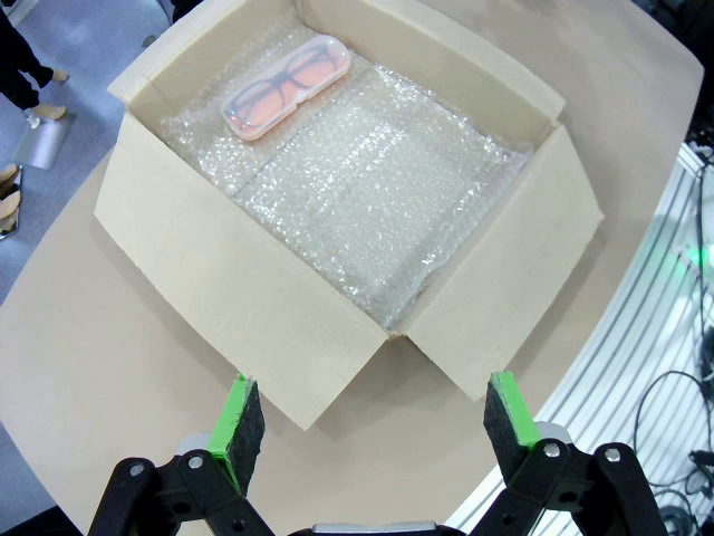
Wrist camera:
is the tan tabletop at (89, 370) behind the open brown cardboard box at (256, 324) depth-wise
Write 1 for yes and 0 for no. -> 1
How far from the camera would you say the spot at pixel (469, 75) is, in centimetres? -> 36.6 centimetres
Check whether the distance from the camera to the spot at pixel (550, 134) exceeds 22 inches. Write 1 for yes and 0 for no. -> 0
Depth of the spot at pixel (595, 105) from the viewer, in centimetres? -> 44.1 centimetres
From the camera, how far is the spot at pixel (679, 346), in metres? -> 0.530 metres
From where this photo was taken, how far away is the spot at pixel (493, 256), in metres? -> 0.307 metres
